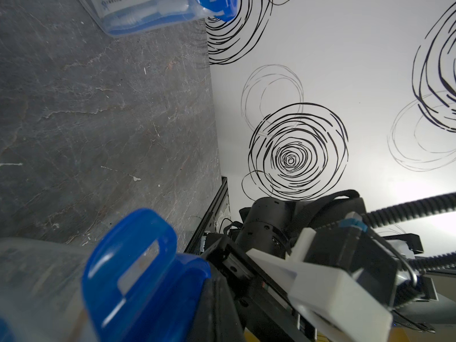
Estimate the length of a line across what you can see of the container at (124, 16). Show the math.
Physical span ≈ 14.7 cm
Edge pixels: (92, 17), (233, 17)
Apparent span = 233 − 92 = 141 px
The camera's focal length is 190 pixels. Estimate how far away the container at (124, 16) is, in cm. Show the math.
Distance from the camera = focal length × physical span / apparent span = 190 × 14.7 / 141 = 19.8 cm
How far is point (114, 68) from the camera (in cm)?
23.0
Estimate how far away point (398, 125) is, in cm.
54.4
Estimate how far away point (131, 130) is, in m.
0.257
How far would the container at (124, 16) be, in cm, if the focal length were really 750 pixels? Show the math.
Distance from the camera = focal length × physical span / apparent span = 750 × 14.7 / 141 = 78.2 cm
